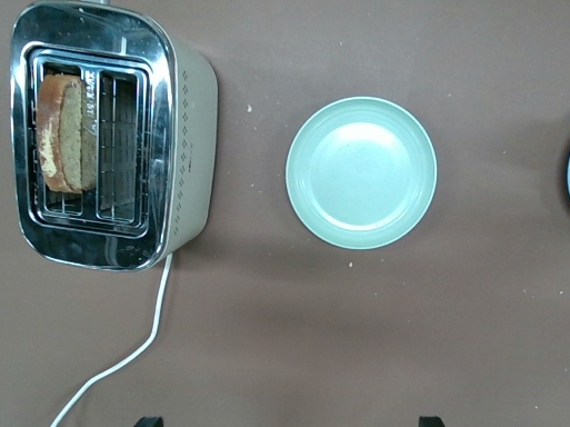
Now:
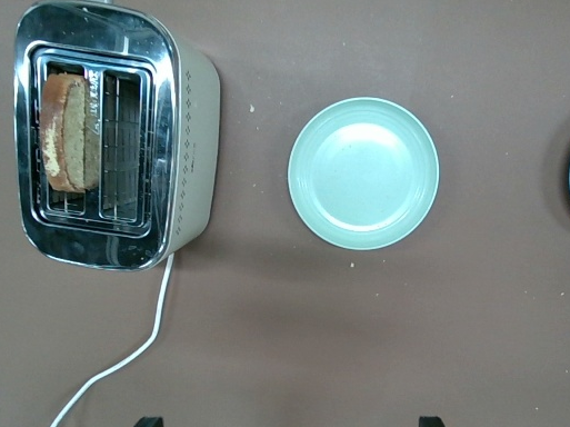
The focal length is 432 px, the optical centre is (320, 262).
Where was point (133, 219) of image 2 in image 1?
[131, 220]
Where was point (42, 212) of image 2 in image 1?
[40, 213]
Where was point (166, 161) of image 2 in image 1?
[163, 162]
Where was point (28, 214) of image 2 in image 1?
[25, 215]
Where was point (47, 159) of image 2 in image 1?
[44, 160]
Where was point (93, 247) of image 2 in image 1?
[91, 248]
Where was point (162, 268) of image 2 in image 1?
[161, 268]
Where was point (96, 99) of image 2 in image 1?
[92, 100]
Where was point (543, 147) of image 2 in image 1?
[541, 145]
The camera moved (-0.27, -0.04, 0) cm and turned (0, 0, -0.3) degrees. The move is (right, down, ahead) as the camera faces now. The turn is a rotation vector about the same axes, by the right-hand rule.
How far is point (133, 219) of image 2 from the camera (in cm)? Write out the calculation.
Match in image 1: (131, 220)
Lens distortion: small
Without the rotation = (131, 220) rotated by (0, 0, 0.3) degrees = (131, 219)
Parallax in x = 131 - 133 = -2 px, too small to triangulate
Depth by eye ~ 42.9 cm
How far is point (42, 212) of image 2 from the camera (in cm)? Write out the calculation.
Match in image 1: (40, 213)
Lens distortion: small
Without the rotation = (40, 213) rotated by (0, 0, 0.3) degrees = (40, 212)
Parallax in x = 40 - 42 = -2 px, too small to triangulate
Depth by eye ~ 42.4 cm
